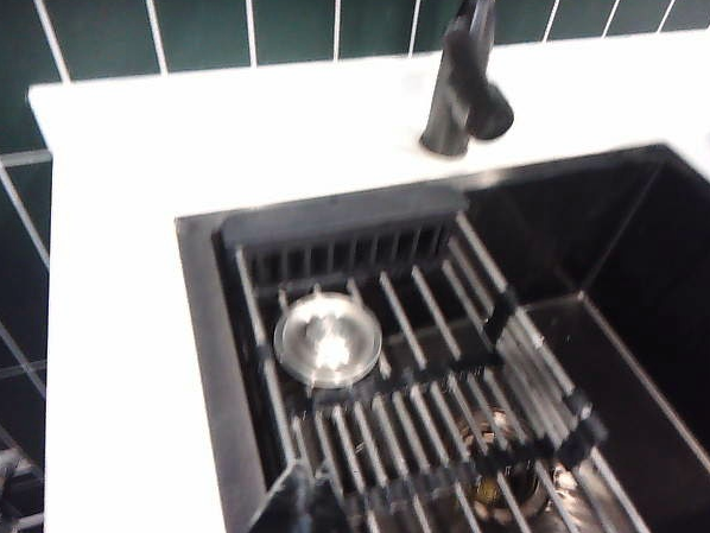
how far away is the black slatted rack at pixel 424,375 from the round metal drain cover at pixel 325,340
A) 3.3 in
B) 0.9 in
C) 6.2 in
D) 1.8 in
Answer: A
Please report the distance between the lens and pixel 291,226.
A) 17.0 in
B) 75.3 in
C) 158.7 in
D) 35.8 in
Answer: A
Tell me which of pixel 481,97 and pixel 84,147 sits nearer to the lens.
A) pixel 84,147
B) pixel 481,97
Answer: B
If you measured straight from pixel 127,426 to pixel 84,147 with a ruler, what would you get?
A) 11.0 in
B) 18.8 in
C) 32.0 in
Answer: A
